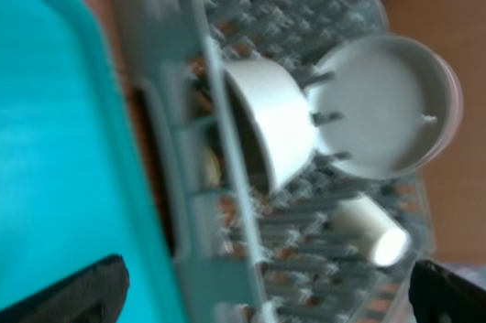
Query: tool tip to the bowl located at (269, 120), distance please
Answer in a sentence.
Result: The distance separating the bowl located at (269, 120) from the fingertips is 12.4 centimeters.
